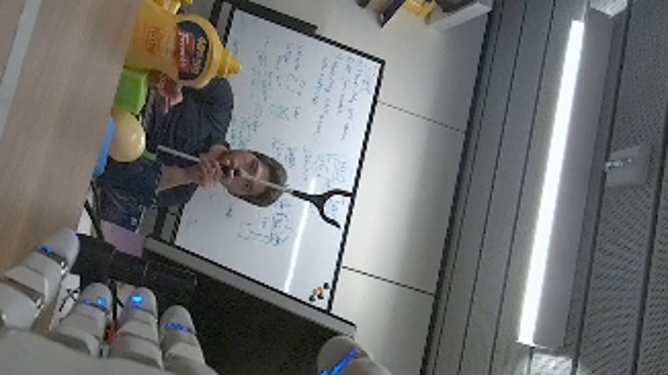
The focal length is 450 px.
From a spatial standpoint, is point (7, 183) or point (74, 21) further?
point (74, 21)

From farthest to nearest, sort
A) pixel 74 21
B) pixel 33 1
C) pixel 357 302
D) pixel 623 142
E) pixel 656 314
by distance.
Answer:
pixel 357 302, pixel 623 142, pixel 656 314, pixel 74 21, pixel 33 1

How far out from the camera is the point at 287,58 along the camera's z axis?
219.5 cm

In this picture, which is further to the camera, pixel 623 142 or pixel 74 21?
pixel 623 142

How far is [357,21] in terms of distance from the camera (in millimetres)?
2505

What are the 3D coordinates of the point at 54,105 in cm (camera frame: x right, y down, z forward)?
(-20.3, -5.7, 30.4)

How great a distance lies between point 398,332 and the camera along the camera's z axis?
2.412 meters

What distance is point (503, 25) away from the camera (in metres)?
2.727

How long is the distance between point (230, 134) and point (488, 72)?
56.02 inches

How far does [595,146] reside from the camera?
1.988 m

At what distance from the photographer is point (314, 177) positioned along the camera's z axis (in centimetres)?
214.6

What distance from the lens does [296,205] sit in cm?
207.3

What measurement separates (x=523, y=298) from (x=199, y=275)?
1.671m

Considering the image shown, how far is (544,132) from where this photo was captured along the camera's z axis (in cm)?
224.6

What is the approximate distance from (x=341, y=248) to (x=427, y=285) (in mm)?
620

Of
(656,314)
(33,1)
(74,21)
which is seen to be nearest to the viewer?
(33,1)

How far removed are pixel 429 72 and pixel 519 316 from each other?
3.988ft

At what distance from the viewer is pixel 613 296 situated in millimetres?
1711

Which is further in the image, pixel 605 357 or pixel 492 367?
pixel 492 367

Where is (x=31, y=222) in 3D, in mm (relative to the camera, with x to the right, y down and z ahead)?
(-230, 23, 305)

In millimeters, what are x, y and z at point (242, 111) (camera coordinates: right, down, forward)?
(-431, -316, 2097)

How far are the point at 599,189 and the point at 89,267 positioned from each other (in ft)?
6.113

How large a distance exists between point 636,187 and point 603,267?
260 mm
